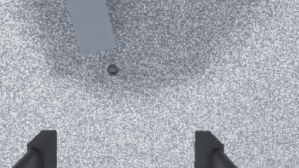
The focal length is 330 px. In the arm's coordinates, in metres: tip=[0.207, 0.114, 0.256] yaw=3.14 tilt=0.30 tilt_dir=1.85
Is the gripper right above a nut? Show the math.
Nut: pixel (112, 66)
Where the gripper would land: (109, 38)
Offset right in the image ≈ 0.005 m
Offset up in the image ≈ -0.047 m
Image right, in the arm's axes = (cos(yaw), sin(yaw)) = (cos(3.14), sin(3.14)) = (-1.000, 0.002)
Image up, in the arm's axes = (-sin(yaw), cos(yaw)) = (-0.002, -1.000)
Move = offset right * image right + offset up * image up = 0.005 * (-1.000, 0.002) + (-0.047) * (-0.002, -1.000) = (-0.005, 0.047) m
Target = tip + move = (0.207, 0.114) + (-0.005, 0.047) = (0.202, 0.161) m
Distance to move = sqrt((-0.005)^2 + 0.047^2) = 0.047 m
Lined up (within 0.02 m)? 0.047 >= 0.02, so no
